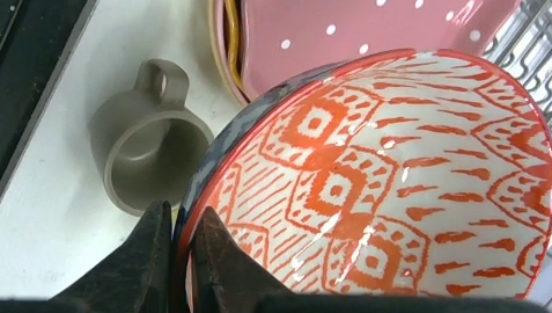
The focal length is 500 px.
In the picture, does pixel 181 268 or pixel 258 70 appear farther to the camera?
pixel 258 70

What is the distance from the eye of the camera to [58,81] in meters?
0.269

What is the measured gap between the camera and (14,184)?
0.283 metres

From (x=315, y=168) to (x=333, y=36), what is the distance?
0.146 m

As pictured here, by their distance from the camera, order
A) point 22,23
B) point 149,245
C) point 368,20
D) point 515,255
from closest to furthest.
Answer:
point 149,245, point 515,255, point 22,23, point 368,20

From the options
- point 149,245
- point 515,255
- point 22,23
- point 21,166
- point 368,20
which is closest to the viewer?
point 149,245

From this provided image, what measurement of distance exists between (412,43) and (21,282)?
0.303m

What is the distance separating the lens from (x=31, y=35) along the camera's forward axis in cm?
25.2

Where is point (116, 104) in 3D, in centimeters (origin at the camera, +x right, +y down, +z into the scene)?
(-9.2, -3.0, 28.0)

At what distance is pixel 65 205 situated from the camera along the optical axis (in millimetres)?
309

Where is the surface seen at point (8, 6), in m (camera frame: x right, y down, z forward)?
(-0.136, -0.077, 0.238)

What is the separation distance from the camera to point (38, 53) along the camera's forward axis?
259mm

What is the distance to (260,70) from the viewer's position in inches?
11.04

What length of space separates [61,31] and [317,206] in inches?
6.92

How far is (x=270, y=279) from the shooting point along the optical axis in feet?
0.295

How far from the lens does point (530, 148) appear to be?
0.508ft

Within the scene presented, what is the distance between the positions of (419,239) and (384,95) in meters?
0.056

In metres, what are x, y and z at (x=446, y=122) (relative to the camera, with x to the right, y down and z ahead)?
(0.050, -0.010, 0.162)

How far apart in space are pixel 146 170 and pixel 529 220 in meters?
0.210

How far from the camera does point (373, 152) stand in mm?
176

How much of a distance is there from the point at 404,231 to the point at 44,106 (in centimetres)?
20.5

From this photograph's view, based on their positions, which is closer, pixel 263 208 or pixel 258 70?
pixel 263 208

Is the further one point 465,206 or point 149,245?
point 465,206
